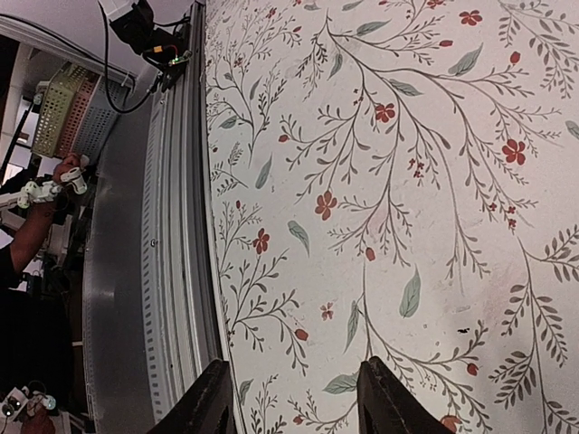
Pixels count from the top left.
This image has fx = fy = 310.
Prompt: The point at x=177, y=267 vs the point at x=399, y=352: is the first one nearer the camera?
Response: No.

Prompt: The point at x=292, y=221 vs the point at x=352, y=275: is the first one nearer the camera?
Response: No.

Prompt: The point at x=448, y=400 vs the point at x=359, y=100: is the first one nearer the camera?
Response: Yes.

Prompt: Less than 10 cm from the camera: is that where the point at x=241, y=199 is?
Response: No.

